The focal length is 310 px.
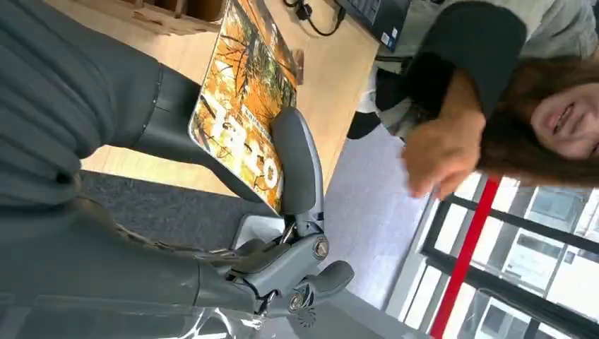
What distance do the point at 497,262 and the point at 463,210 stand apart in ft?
2.160

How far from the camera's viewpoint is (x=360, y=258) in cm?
258.3

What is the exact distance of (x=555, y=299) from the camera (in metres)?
2.596

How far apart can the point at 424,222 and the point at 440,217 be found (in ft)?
0.830

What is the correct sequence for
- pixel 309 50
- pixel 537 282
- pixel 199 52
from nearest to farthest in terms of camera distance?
pixel 199 52 → pixel 309 50 → pixel 537 282

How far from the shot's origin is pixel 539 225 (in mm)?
2784

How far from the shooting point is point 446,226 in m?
3.464

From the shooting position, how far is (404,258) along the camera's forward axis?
3365mm

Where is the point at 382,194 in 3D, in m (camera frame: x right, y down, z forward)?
(0.688, 0.190, 2.546)

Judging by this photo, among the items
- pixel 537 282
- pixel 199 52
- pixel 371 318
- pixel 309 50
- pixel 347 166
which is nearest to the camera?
pixel 199 52

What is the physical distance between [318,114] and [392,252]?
9.184 ft

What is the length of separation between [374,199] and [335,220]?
48.4 cm

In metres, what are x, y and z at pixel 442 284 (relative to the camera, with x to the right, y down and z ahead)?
(1.597, 1.270, 3.401)

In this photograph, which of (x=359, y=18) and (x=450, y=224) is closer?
(x=359, y=18)

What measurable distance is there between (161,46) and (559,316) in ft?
11.361

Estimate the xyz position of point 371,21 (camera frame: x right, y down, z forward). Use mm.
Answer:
(131, -276, 558)

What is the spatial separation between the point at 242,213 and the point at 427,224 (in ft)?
8.485

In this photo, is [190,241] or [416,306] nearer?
[190,241]

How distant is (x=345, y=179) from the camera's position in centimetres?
209.3

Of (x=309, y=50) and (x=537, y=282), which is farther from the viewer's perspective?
(x=537, y=282)

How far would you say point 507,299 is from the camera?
2.758 metres

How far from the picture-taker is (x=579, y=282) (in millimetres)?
2525

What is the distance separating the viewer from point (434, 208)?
11.202 ft
